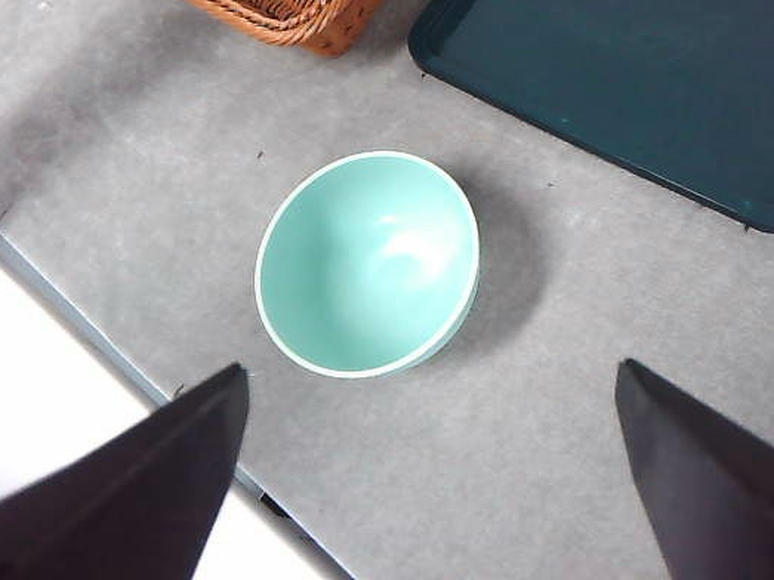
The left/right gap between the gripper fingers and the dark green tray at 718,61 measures 0.160 metres to the right.
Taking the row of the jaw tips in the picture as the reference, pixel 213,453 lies below it.
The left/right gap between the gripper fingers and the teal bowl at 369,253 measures 0.037 metres to the left.
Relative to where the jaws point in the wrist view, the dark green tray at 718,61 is 0.021 metres up.
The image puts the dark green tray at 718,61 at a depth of 0.375 metres.
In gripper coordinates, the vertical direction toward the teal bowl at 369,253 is down.
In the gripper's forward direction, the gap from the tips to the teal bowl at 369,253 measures 0.252 metres.
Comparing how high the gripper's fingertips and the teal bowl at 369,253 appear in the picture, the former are lower.
